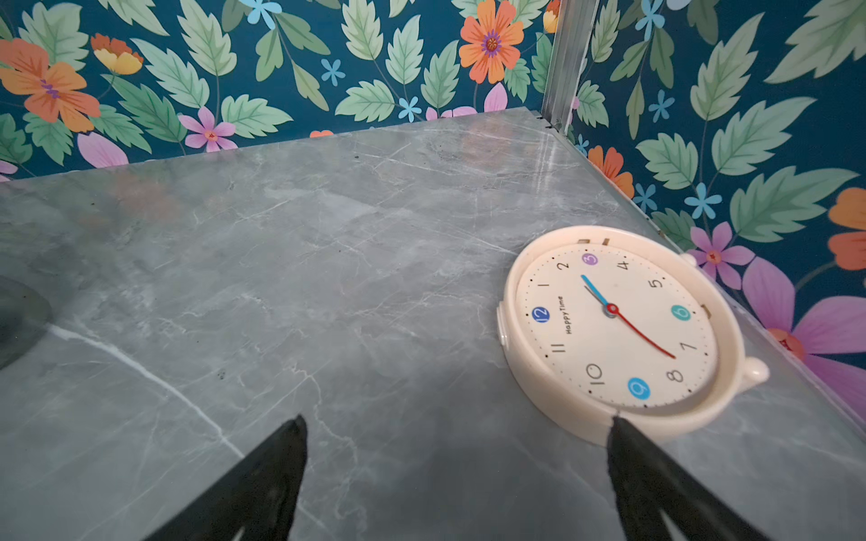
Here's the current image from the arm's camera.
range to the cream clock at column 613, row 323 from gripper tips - 12.0 centimetres
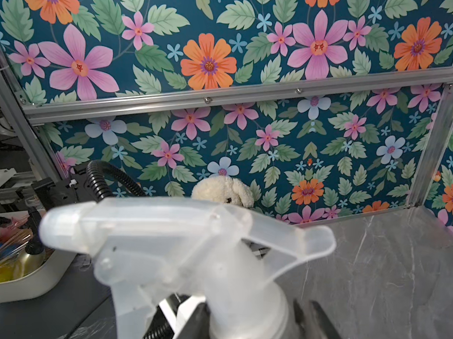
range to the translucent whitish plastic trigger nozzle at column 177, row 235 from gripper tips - 4.4 centimetres
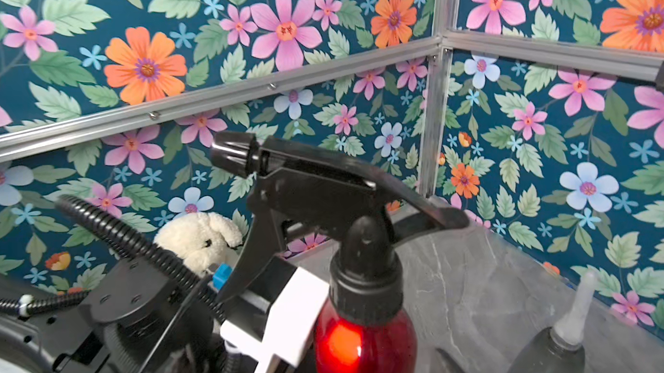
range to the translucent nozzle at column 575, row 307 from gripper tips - 44.7 centimetres
